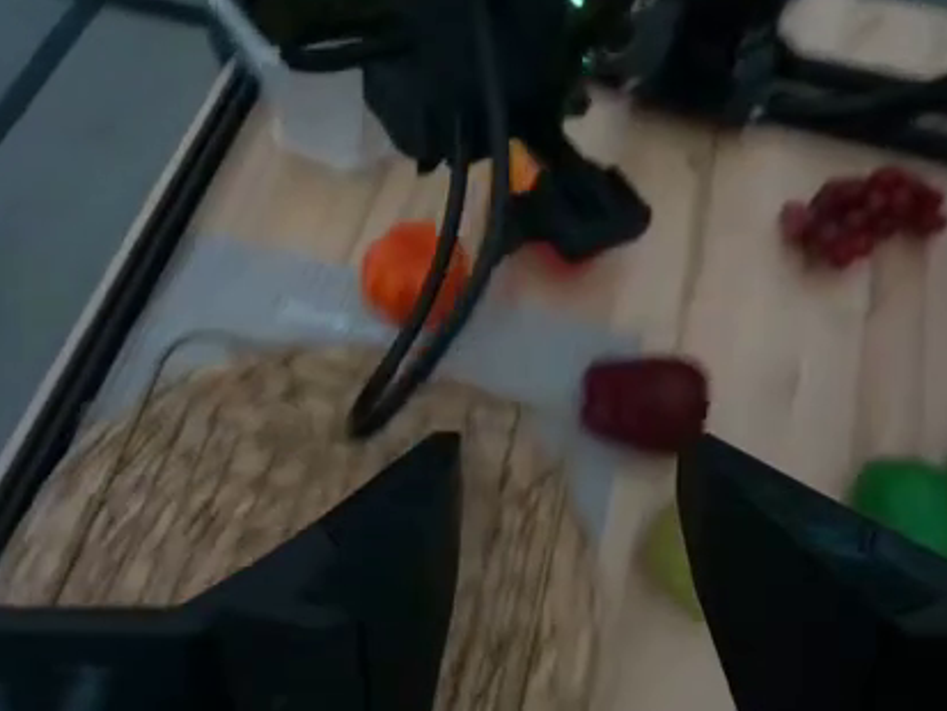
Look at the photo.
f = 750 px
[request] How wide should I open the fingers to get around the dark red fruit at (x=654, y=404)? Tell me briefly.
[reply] About 8.0 cm across.
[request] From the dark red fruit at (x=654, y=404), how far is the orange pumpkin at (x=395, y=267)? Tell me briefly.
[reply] Just about 19.5 cm.
